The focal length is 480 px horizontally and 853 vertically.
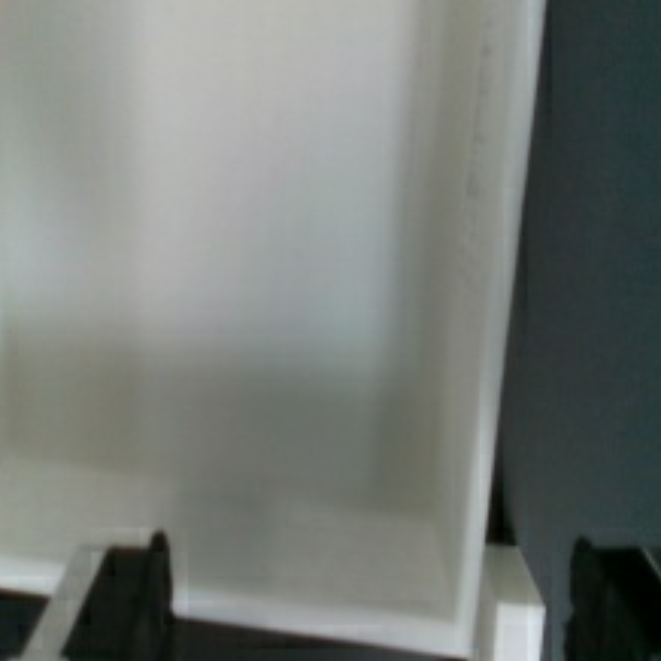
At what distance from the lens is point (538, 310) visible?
8.49 inches

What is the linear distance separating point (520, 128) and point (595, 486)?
0.343ft

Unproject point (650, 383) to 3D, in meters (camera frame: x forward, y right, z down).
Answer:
(0.221, 0.148, 0.014)

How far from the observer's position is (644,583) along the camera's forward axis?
0.253ft

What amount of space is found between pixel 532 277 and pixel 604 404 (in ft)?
0.166

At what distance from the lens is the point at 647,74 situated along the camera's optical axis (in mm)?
202

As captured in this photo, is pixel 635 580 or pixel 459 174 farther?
pixel 459 174

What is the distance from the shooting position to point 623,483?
0.746 ft

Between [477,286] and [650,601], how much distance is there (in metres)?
0.139

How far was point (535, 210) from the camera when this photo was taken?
0.687 ft

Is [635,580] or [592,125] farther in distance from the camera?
[592,125]

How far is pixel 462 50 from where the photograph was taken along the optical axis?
197 mm

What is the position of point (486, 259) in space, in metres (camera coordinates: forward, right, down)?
(0.208, 0.068, -0.017)

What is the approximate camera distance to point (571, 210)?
21.0 cm

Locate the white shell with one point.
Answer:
[268, 268]

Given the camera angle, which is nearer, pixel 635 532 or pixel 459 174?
pixel 459 174

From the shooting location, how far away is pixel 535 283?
214 mm

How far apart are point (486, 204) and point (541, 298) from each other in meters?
0.037
